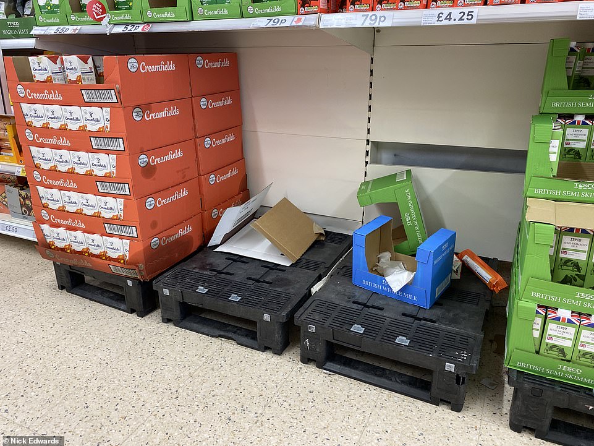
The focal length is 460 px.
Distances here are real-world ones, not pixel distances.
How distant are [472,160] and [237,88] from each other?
4.11ft

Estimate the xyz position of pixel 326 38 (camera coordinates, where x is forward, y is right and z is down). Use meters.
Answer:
(2.20, 0.14, -0.89)

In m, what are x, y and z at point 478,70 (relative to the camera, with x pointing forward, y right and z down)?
(1.98, 0.79, -0.66)

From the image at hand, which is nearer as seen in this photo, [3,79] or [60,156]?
[60,156]

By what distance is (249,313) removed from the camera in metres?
1.79

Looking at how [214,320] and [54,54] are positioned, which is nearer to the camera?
[214,320]

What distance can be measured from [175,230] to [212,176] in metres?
0.35

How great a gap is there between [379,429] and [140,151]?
4.51ft

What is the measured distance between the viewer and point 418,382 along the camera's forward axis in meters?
1.62

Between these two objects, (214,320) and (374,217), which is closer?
(214,320)

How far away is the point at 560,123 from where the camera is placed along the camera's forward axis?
1379 mm

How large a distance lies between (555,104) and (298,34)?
1279 millimetres

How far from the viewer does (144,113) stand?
73.7 inches

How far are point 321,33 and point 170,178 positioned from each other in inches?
39.1

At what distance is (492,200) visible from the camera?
6.96ft

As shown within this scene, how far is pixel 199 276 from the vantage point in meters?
2.02

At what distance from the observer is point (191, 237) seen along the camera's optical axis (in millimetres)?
2266

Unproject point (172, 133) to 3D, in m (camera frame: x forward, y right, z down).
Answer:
(2.03, -0.55, -0.39)

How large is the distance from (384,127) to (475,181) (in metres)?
0.49

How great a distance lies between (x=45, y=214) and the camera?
219 cm

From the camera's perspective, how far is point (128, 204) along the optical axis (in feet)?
6.28
